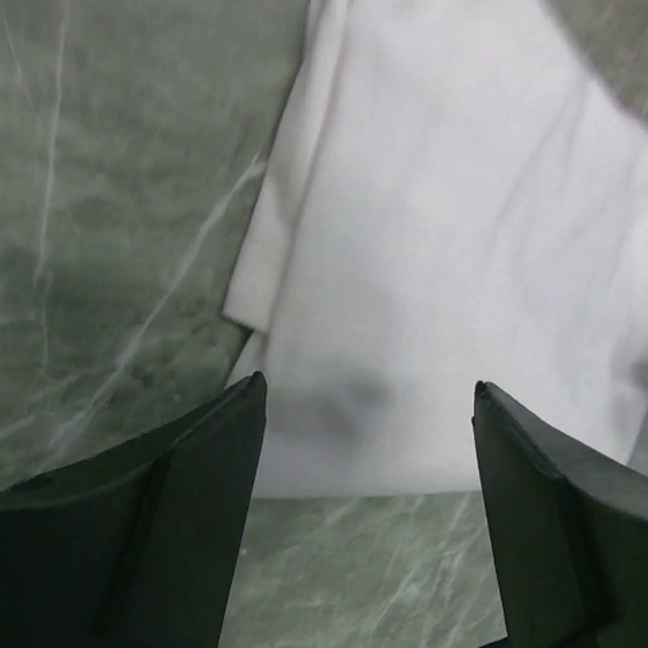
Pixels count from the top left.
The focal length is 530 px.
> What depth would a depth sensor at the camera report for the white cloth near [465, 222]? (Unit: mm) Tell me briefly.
Depth: 213 millimeters.
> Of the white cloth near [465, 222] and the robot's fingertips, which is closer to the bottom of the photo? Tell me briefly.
The robot's fingertips are nearer the bottom of the photo than the white cloth near [465, 222].
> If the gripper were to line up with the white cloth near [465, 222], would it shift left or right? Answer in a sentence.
That's right.
